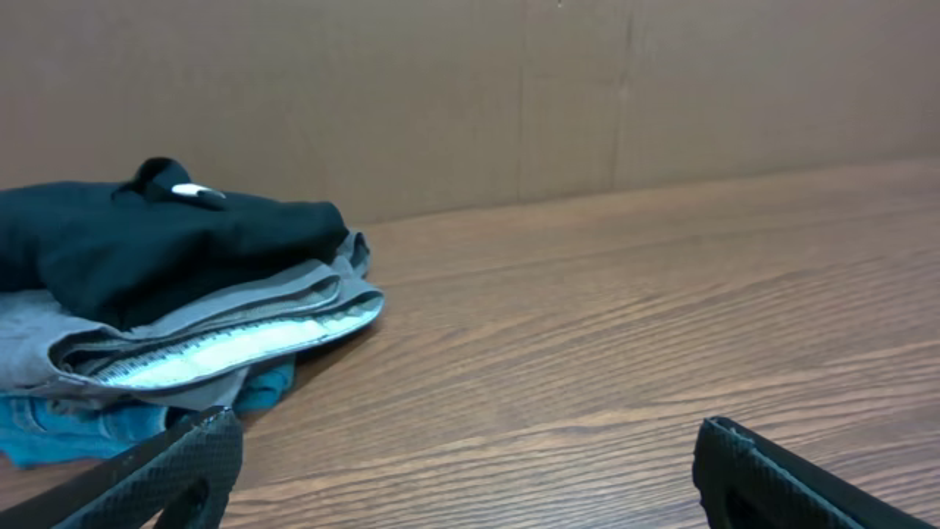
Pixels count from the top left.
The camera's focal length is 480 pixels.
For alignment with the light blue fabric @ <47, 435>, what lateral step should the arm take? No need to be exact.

Left 26 centimetres.

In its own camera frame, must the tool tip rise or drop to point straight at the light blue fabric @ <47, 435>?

Down.

